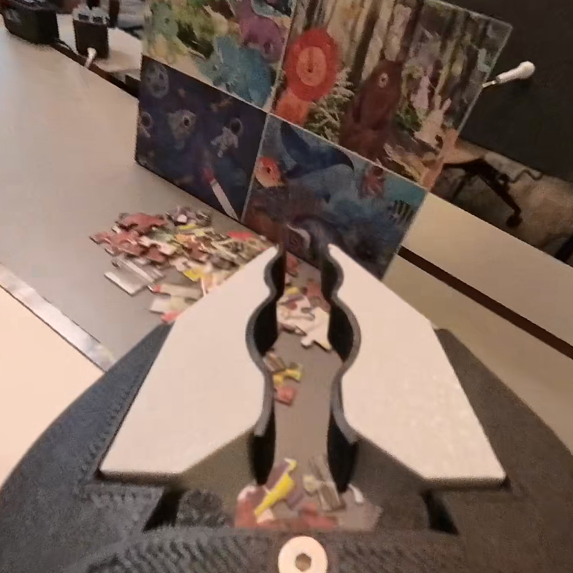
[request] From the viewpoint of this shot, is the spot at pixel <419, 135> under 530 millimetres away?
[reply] Yes.
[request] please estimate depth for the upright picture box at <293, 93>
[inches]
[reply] Close to 12.8 inches.
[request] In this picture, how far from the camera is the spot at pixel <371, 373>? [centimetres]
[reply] The camera is 8.1 centimetres from the spot at pixel <371, 373>.
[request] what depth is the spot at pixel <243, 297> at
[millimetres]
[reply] Around 105 millimetres.
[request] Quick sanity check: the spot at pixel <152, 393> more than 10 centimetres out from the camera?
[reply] No.
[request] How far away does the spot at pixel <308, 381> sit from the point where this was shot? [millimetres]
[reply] Its depth is about 283 millimetres.
